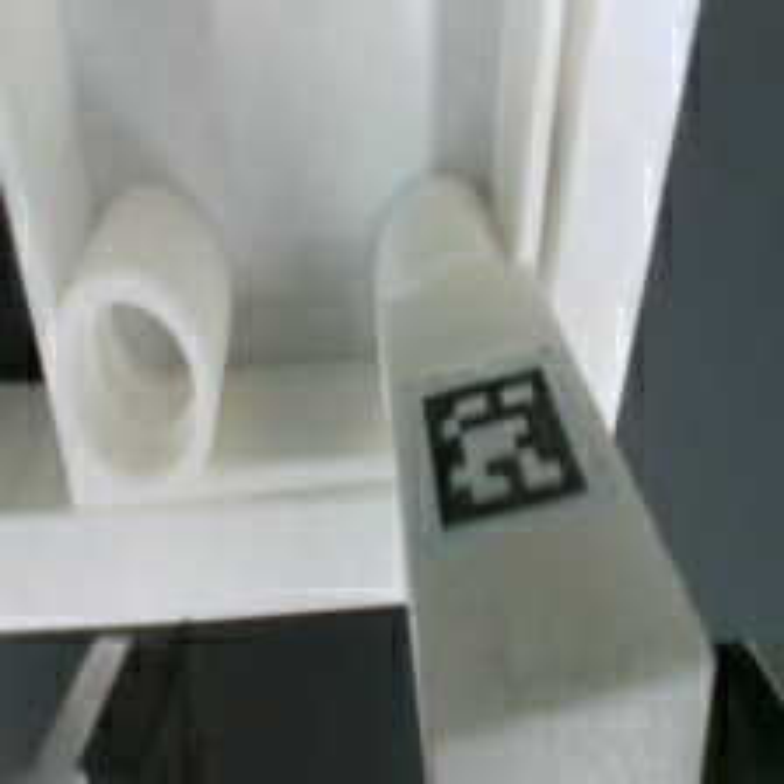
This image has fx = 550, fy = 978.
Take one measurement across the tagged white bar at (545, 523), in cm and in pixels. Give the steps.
Actual span: about 3.1 cm
Edges: (408, 538), (645, 513)
Apparent span = sqrt((645 - 408)^2 + (538 - 513)^2) = 238 px
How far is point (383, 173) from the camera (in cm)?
13.5
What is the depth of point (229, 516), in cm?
12.7
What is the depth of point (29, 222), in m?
0.103
